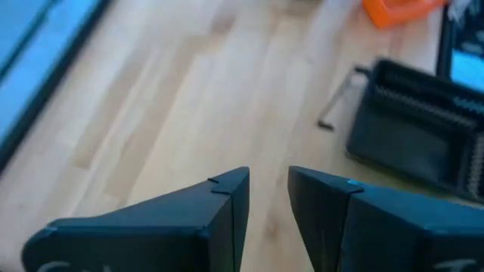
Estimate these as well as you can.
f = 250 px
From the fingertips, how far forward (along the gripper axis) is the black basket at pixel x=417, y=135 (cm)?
About 20.3 cm
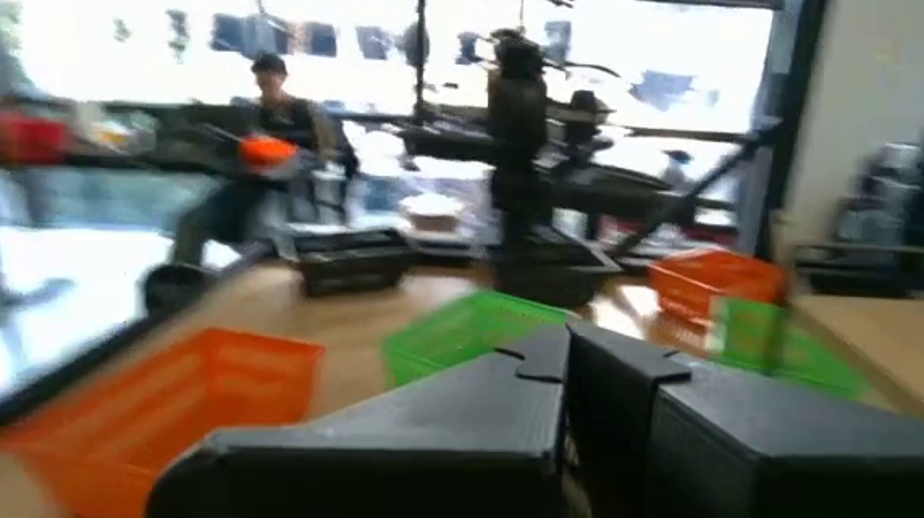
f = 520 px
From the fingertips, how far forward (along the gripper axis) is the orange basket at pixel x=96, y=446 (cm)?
About 17.0 cm
